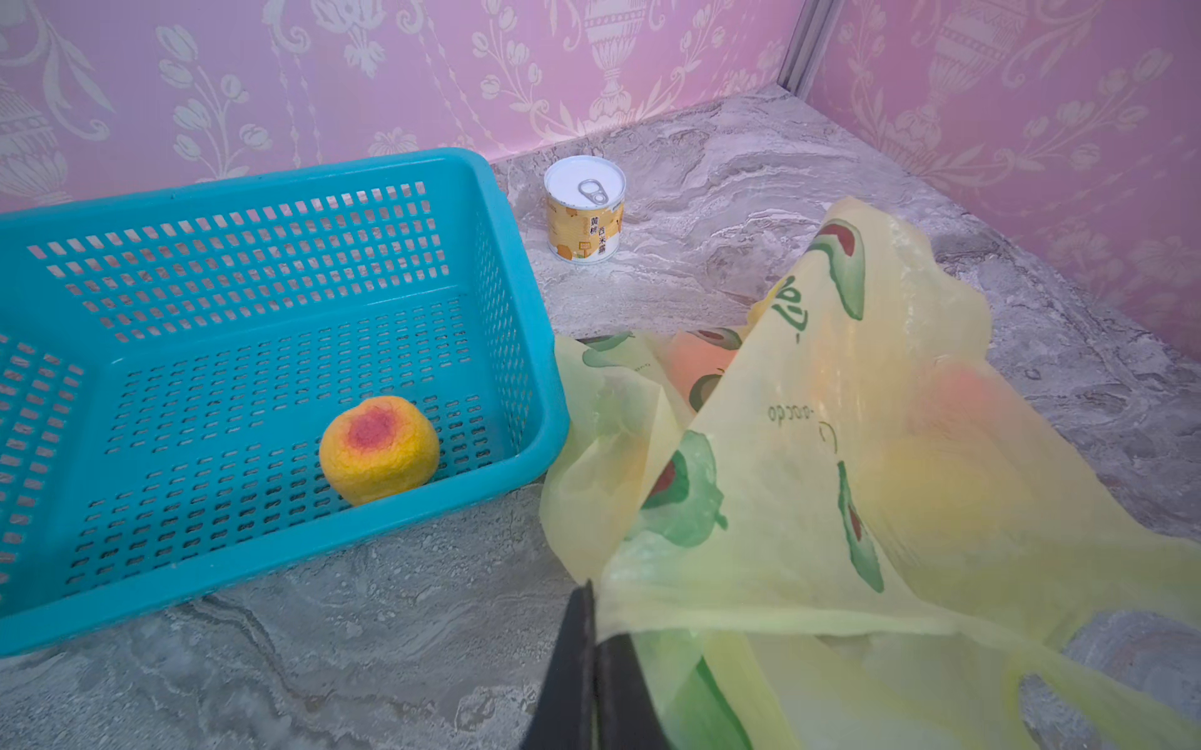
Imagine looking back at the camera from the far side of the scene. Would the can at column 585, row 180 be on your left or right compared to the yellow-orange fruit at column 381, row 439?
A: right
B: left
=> B
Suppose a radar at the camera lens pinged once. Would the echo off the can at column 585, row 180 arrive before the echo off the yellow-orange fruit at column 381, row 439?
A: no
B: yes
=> A
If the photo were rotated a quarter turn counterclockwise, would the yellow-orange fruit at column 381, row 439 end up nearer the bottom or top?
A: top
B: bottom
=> B
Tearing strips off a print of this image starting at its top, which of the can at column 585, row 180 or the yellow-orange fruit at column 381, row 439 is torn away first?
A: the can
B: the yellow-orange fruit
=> A
